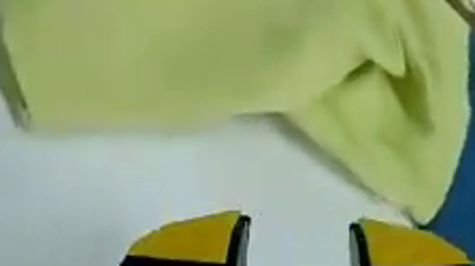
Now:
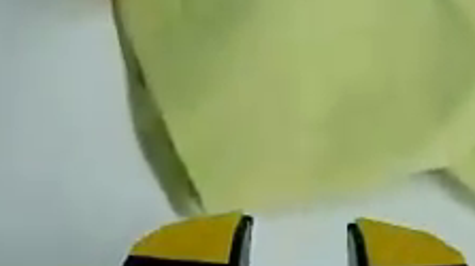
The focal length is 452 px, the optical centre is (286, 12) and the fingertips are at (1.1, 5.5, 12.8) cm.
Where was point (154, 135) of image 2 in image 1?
[3, 49]
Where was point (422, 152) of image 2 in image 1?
[262, 96]
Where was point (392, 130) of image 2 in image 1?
[225, 70]
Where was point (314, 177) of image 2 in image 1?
[140, 105]
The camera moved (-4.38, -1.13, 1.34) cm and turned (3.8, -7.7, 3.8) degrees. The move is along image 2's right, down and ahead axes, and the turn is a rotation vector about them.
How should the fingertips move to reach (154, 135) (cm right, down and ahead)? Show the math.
Same point in image 1: (3, 49)
Lens distortion: too large to triangulate
Estimated depth: about 15.4 cm
Right of the camera: about -4.8 cm
Down from the camera: about 4.5 cm
Offset = (right, down, depth) - fingertips = (-4.8, 4.5, 15.4) - (1.1, 5.5, 12.8) = (-5.9, -1.0, 2.6) cm
Would the fingertips close on that exact spot? no
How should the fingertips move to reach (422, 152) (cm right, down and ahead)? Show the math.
Same point in image 1: (262, 96)
Lens distortion: too large to triangulate
Estimated depth: about 17.6 cm
Right of the camera: about 5.7 cm
Down from the camera: about 5.8 cm
Offset = (right, down, depth) - fingertips = (5.7, 5.8, 17.6) - (1.1, 5.5, 12.8) = (4.6, 0.3, 4.8) cm
Would the fingertips close on that exact spot? no
